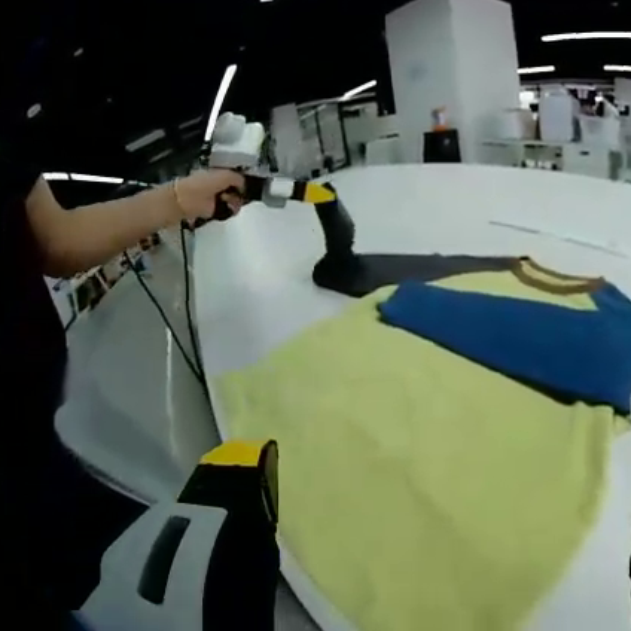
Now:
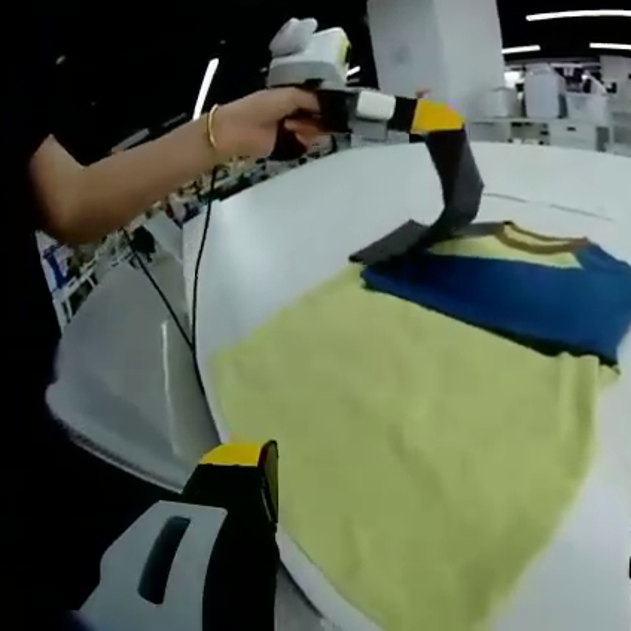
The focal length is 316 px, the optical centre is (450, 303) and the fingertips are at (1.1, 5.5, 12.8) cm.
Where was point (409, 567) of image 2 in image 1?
[419, 603]
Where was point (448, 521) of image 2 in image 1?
[458, 562]
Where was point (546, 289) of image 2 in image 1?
[563, 333]
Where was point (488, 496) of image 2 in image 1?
[500, 540]
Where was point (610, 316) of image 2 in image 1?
[625, 363]
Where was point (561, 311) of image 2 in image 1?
[577, 357]
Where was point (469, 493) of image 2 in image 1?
[481, 537]
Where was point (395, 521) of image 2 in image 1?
[406, 560]
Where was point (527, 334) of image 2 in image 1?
[543, 380]
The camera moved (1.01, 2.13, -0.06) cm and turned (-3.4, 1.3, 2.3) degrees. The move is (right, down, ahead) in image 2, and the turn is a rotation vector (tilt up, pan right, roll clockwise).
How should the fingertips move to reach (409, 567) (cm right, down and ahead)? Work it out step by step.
In image 1: (419, 603)
Lens distortion: too large to triangulate
Depth by eye ~ 12.9 cm
Right of the camera ~ -2.3 cm
Down from the camera ~ 14.7 cm
Offset = (right, down, depth) - fingertips = (-2.3, 14.7, 12.9) - (1.1, 5.5, 12.8) = (-3.4, 9.2, 0.1) cm
If I closed now, would that point be between the fingertips? no
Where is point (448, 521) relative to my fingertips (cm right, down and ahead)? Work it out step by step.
In image 1: (458, 562)
Lens distortion: too large to triangulate
Depth by eye ~ 15.2 cm
Right of the camera ~ -0.1 cm
Down from the camera ~ 12.7 cm
Offset = (right, down, depth) - fingertips = (-0.1, 12.7, 15.2) - (1.1, 5.5, 12.8) = (-1.2, 7.2, 2.4) cm
If I closed now, would that point be between the fingertips? no
